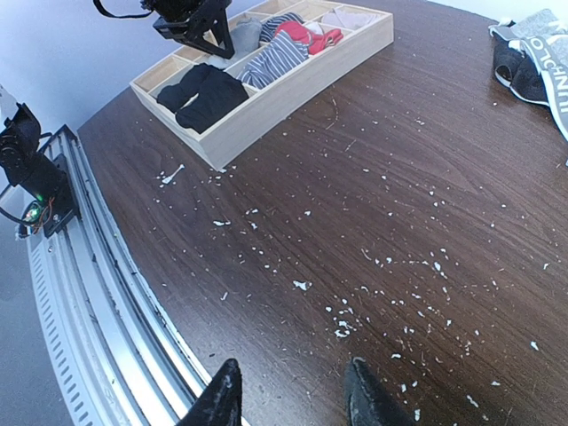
the grey cloth near (282, 55) depth along approach from the gripper tips (m)	0.31
the grey cloth near (282, 55) above/below tool axis (wrist cam) (m; positive means up)	0.13
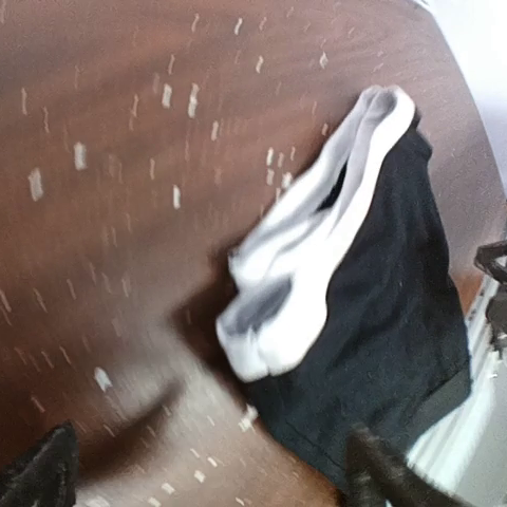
the black cloth near (386, 367) depth along approach from the gripper tips (m)	0.08
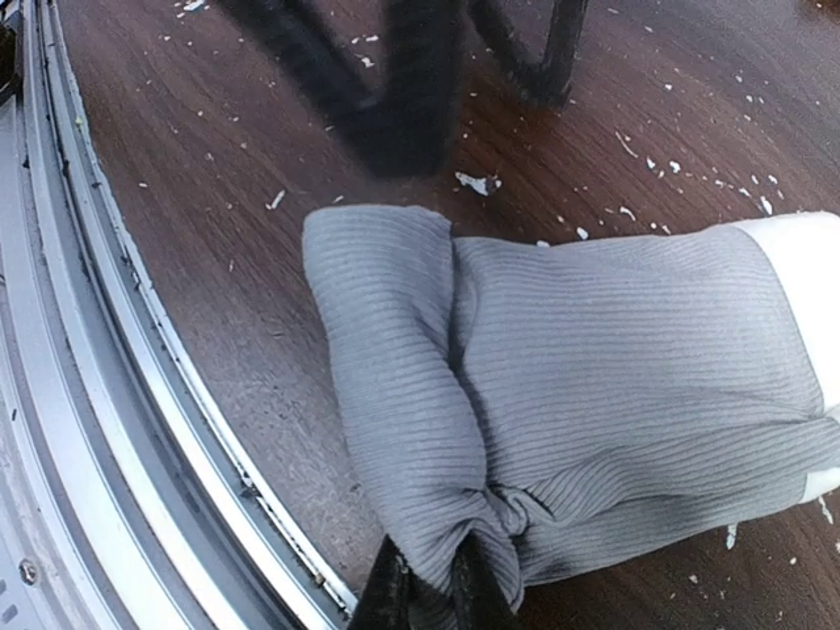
the grey cloth near (591, 403) depth along approach from the gripper tips (m)	0.02
